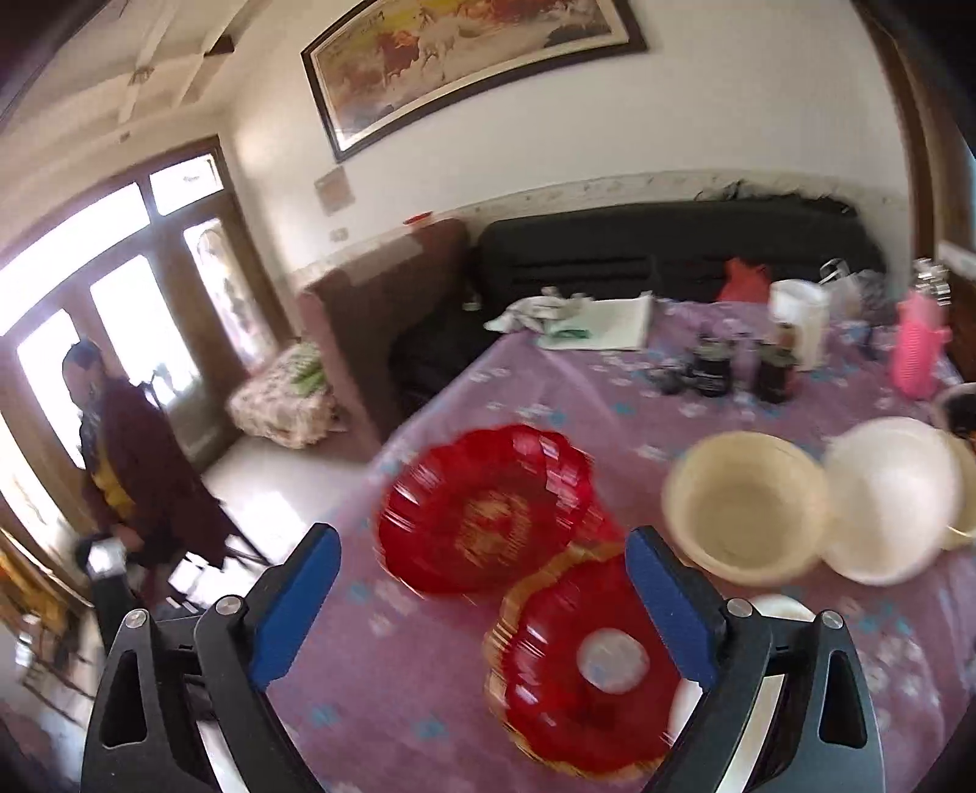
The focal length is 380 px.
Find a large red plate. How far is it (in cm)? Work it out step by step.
Pixel: (488, 519)
Endpoints: (379, 559), (591, 461)
Size in the image = √((591 - 379)² + (559 - 461)²) = 234 px
Actual size ≈ 20.2 cm
Distance = focal length × actual size / size in the image = 380 × 20.2 / 234 = 32.8 cm
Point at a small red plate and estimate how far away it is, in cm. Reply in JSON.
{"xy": [580, 689], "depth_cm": 19.8}
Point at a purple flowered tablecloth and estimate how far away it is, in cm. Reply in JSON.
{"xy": [390, 678], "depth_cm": 24.0}
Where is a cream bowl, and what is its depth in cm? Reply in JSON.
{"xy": [747, 502], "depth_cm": 26.9}
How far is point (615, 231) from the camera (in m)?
1.322
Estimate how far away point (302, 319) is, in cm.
129.4
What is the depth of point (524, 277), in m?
1.578
